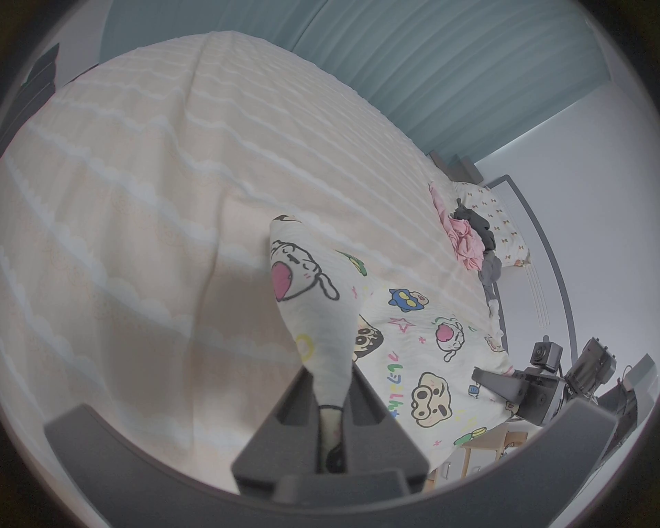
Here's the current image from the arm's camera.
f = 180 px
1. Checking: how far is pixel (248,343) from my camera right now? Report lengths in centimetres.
Depth: 11.9 cm.
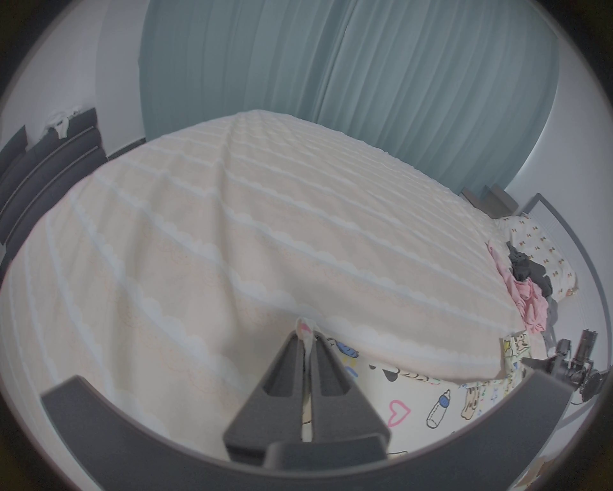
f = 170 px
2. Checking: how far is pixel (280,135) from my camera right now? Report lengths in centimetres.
Depth: 47.4 cm.
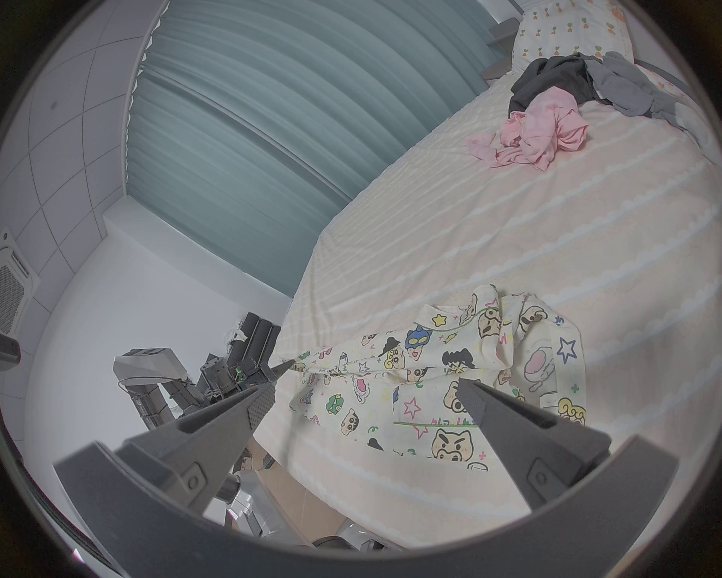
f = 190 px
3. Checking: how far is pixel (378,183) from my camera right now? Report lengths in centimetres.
Depth: 103.4 cm.
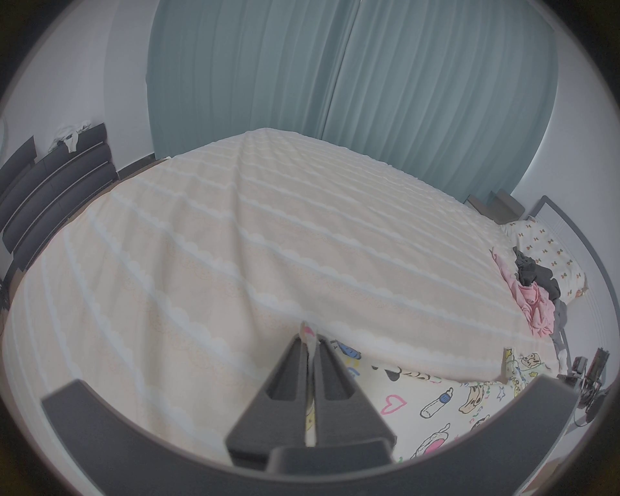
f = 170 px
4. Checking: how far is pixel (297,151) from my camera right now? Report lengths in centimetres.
Depth: 58.3 cm.
